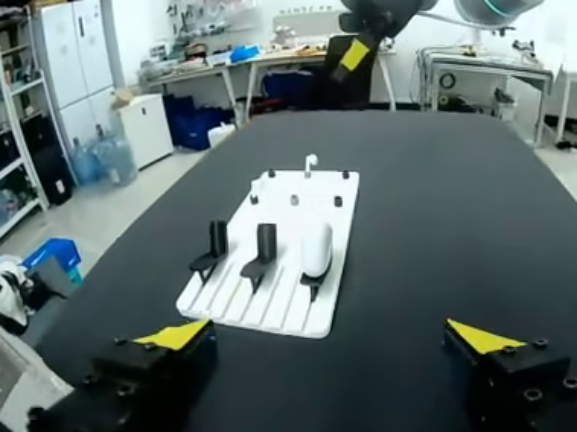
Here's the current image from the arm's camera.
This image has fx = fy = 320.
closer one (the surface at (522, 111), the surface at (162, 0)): The surface at (522, 111).
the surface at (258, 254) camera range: 13 in.
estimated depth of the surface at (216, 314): 12 in.
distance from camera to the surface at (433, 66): 77 in.
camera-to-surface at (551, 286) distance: 10 in.
